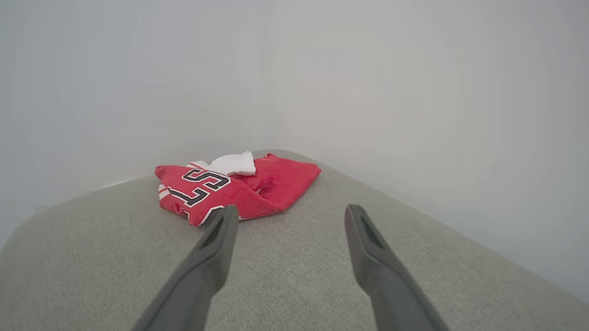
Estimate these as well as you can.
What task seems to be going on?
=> Possibly picking up or folding clothing.
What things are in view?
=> A crumpled red garment with white lettering, a white cloth-like item, a grey surface, pale walls and two gripper fingers.
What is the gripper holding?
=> Nothing; it is empty.
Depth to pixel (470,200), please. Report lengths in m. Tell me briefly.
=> Depth: 0.439 metres.
